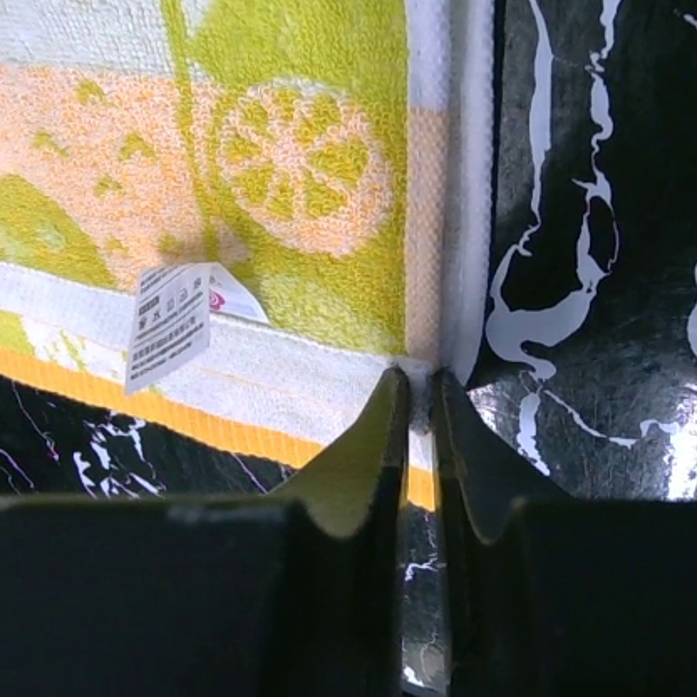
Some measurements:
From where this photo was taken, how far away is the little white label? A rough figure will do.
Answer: It's roughly 0.14 m from the lens.
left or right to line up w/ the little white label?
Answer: Left, as far as I can tell.
